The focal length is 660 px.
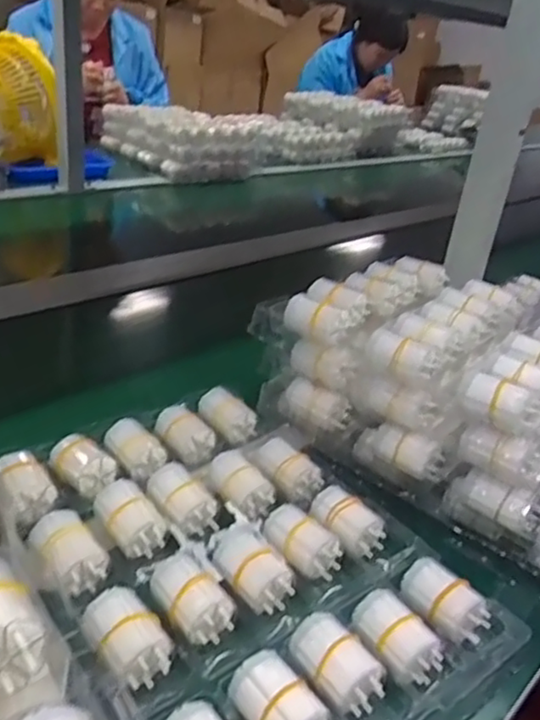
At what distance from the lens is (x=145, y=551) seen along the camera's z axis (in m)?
0.518

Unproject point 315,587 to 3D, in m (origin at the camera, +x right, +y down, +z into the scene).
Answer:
(0.036, 0.178, 0.512)

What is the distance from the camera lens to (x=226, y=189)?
1829 mm

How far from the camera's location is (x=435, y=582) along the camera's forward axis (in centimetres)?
49.8

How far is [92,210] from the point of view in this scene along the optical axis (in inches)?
87.62

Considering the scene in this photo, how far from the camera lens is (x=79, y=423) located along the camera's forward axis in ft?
5.988

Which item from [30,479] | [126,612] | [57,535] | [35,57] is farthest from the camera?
[35,57]

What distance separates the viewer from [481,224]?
81.6cm

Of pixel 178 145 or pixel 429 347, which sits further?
pixel 178 145

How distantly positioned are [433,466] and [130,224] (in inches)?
76.88

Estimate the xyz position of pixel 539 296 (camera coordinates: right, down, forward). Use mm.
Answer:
(492, -115, 1180)

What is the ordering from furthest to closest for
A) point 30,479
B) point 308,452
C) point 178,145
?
point 178,145 → point 308,452 → point 30,479

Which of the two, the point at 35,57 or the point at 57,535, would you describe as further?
the point at 35,57

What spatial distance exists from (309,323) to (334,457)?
136 millimetres

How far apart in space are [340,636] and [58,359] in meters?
1.480

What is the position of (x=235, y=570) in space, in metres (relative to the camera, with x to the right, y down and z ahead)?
(-0.026, 0.159, 0.497)

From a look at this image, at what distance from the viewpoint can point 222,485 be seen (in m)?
0.593

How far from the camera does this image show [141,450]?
0.608m

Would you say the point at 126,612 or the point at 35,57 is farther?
the point at 35,57

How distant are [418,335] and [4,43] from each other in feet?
4.368

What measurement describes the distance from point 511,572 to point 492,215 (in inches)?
17.95

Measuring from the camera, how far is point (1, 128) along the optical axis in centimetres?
137.6

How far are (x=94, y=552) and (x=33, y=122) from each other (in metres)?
1.362
